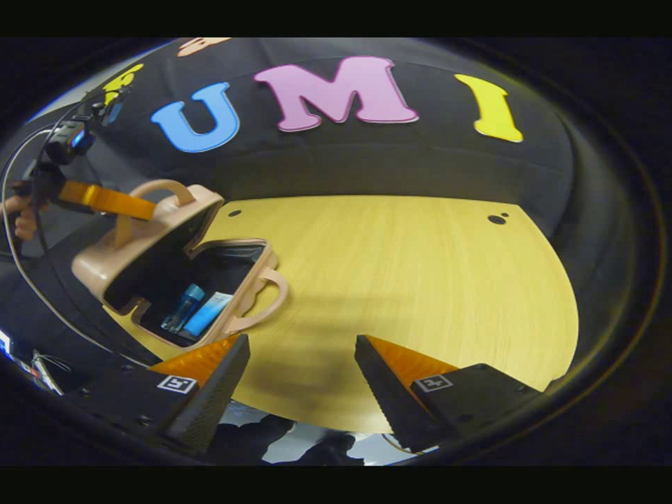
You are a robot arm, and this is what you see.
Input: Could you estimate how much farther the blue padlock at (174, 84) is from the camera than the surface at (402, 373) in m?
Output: I can't find the blue padlock in this picture.
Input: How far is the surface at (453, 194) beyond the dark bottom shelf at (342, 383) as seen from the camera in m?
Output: This image doesn't seem to have a dark bottom shelf in it.
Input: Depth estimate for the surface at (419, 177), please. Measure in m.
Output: About 0.574 m
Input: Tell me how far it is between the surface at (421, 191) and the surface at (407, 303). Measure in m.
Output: About 0.455 m
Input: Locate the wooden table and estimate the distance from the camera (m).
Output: (407, 280), 0.374 m
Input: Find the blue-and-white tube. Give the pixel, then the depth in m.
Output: (207, 313), 0.326 m
